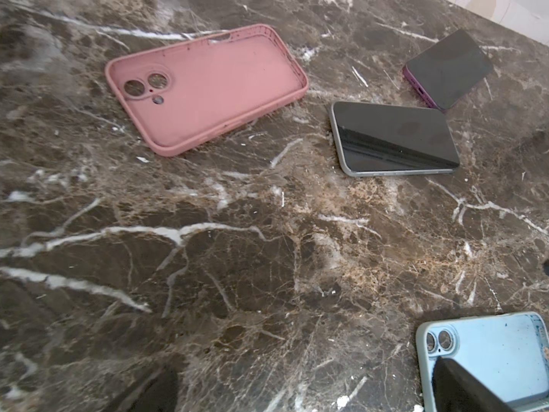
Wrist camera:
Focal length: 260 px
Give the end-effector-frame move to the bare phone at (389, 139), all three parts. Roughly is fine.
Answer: To get to the bare phone at (389, 139): 8 centimeters to the right, 5 centimeters up and 20 centimeters forward.
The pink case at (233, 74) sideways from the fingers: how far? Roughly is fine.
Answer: It's 6 centimeters to the left.
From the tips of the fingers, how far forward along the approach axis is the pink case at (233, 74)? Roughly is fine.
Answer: That'd be 20 centimeters.
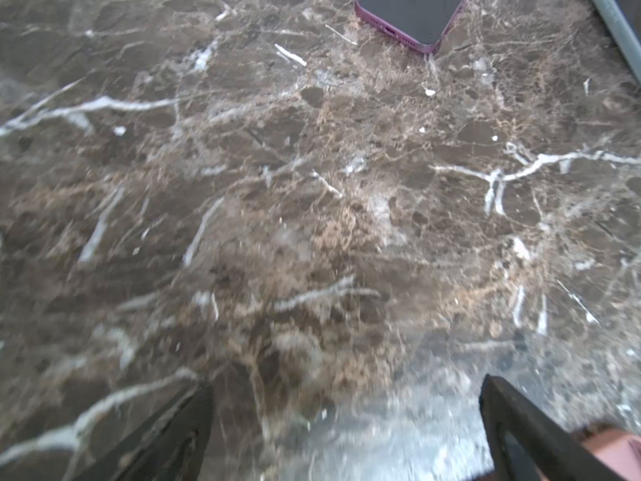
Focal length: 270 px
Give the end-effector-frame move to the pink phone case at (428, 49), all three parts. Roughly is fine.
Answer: To get to the pink phone case at (428, 49): 6 centimeters to the right, 12 centimeters up and 18 centimeters forward.
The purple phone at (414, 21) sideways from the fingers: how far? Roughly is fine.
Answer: It's 5 centimeters to the right.
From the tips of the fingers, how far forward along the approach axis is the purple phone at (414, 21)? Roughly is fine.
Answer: That'd be 19 centimeters.
